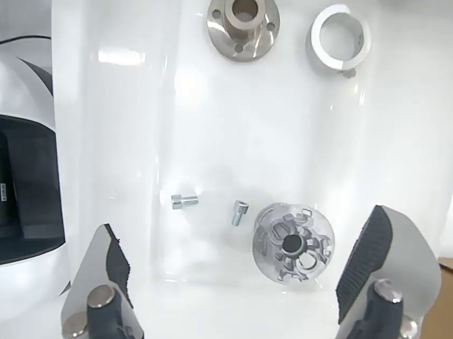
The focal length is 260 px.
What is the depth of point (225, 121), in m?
0.215
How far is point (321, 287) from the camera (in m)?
0.246
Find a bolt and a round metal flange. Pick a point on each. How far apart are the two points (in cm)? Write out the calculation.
Bolt: at (179, 201), depth ≈ 22.1 cm
Round metal flange: at (243, 17), depth ≈ 19.1 cm
Gap in the image plane ≈ 15.6 cm
Depth gap = 22.1 − 19.1 = 3.0 cm
Distance = √(gap in the image plane² + depth gap²) = √(15.6² + 3.0²) = 15.9 cm
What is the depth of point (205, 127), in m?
0.215
